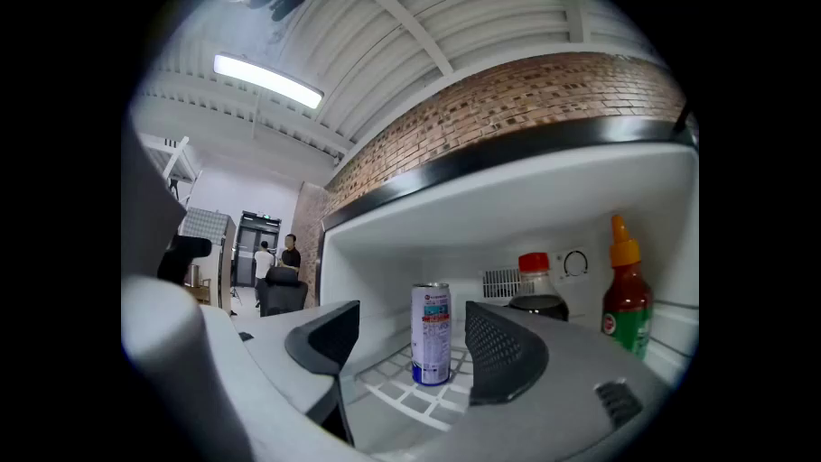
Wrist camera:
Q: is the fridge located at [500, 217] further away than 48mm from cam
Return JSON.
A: {"value": true}
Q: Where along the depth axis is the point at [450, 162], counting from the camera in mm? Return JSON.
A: {"value_mm": 65}
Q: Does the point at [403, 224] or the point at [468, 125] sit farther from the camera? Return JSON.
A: {"value": "point at [468, 125]"}
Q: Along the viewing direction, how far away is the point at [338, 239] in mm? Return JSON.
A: {"value_mm": 139}
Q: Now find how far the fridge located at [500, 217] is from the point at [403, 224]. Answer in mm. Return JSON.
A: {"value_mm": 68}
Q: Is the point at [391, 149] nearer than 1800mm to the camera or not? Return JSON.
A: {"value": true}
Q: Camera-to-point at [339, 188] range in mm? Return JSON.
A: {"value_mm": 1548}
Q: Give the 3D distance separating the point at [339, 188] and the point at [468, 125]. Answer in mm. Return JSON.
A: {"value_mm": 1540}
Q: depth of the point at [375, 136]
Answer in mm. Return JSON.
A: {"value_mm": 1258}
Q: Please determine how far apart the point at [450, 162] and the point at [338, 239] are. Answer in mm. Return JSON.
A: {"value_mm": 132}
